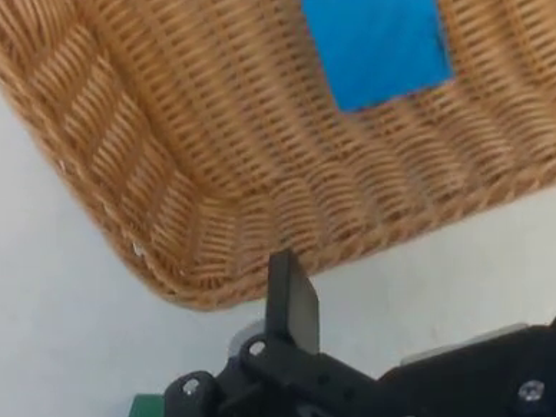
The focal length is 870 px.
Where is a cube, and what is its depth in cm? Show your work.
Position in the image: (376, 42)
Opposite edges: (317, 49), (439, 17)
Apparent size = √((439 - 317)² + (49 - 17)²) = 126 px
Physical size ≈ 5.0 cm
Depth = focal length · physical size / apparent size = 870 · 5.0 / 126 = 34.5 cm
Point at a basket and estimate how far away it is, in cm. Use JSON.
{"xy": [138, 152], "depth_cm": 42.2}
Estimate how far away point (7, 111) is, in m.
0.441
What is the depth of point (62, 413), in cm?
56.9
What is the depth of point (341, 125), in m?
0.428
